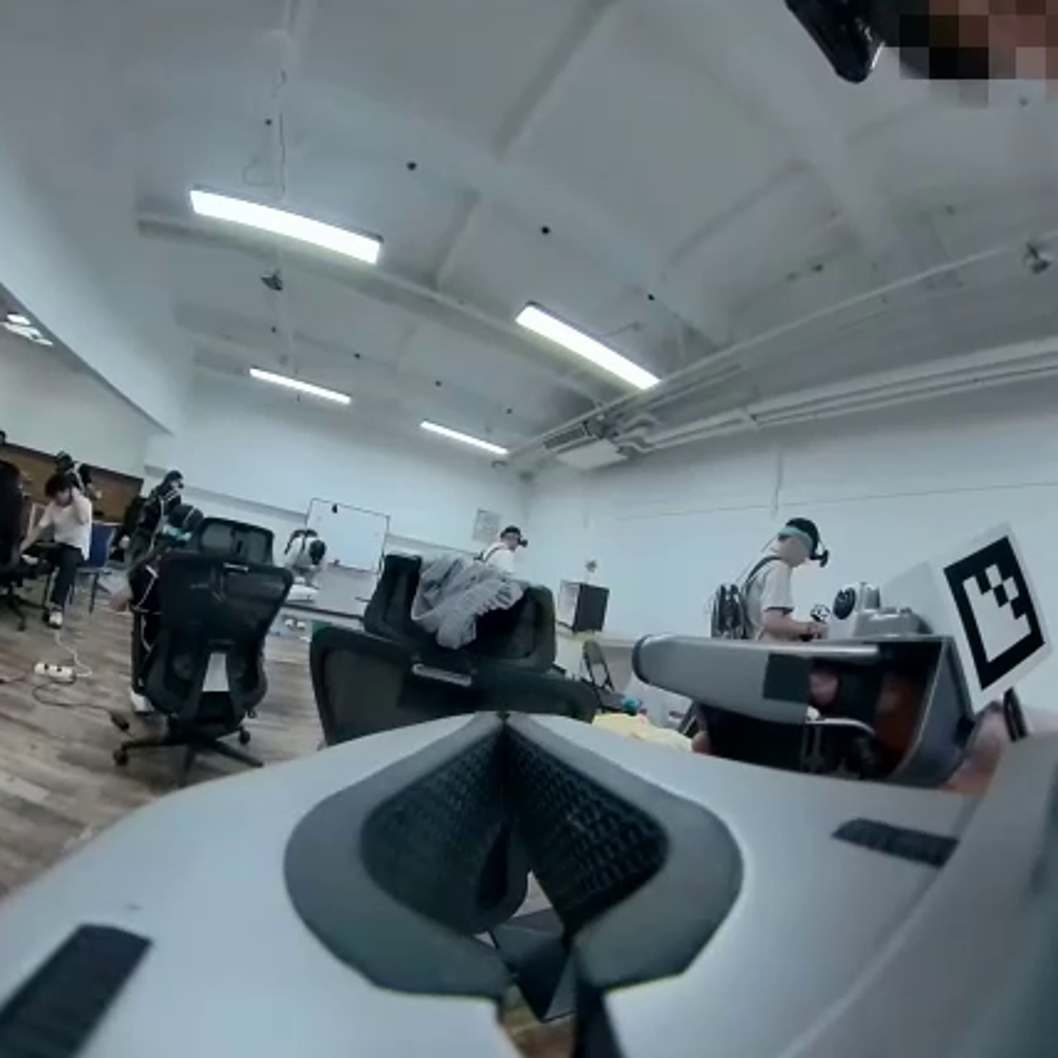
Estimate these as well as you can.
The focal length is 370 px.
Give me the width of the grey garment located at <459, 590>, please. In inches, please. 4.8
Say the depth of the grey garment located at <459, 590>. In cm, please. 49.3
